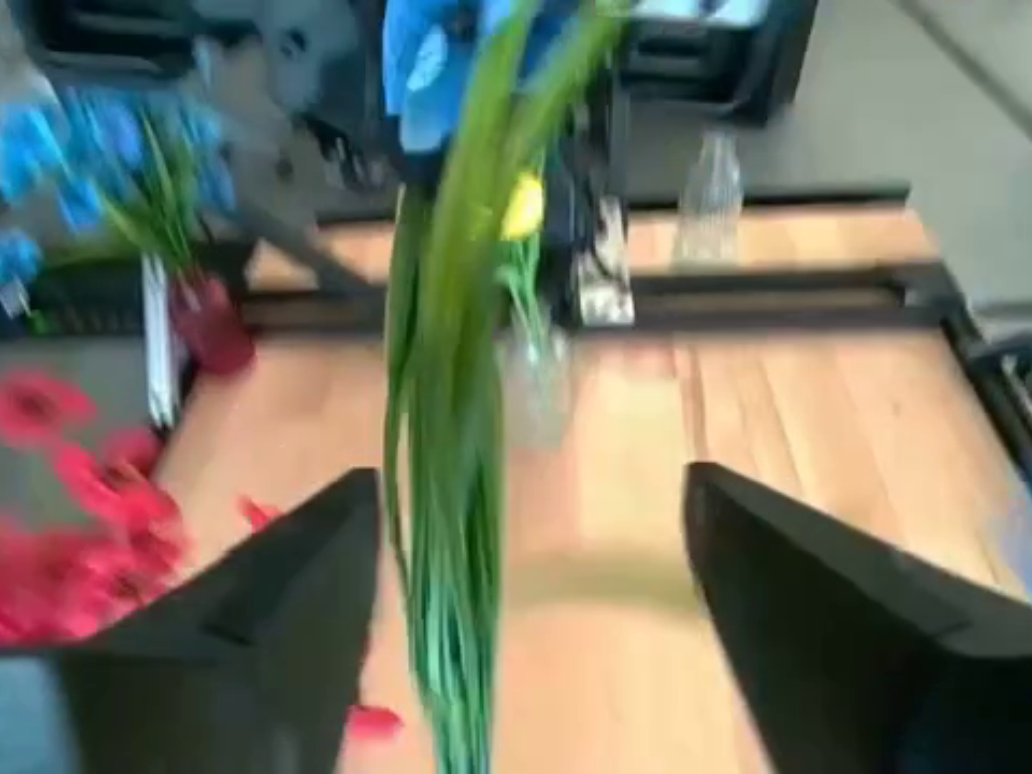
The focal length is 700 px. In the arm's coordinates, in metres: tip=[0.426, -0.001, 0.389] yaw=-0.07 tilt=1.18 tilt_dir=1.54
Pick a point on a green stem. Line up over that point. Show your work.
Green stem: at (469, 431)
Going straight down, the gripper lands: below the picture
Gap right in the picture ≈ -0.009 m
Gap up in the picture ≈ 0.024 m
Picture right, in the arm's axes = (cos(yaw), sin(yaw)) = (cos(-0.07), sin(-0.07)) = (0.998, -0.070)
Picture up, in the arm's axes = (-sin(yaw), cos(yaw)) = (0.070, 0.998)
Move = gap right × picture right + gap up × picture up = -0.009 × (0.998, -0.070) + 0.024 × (0.070, 0.998) = (-0.007, 0.025) m
Target = tip + move = (0.426, -0.001) + (-0.007, 0.025) = (0.419, 0.024) m
Length of the move = √((-0.007)² + 0.025²) = 0.026 m
Lined up already (within 0.02 m)? 0.026 ≥ 0.02, so no
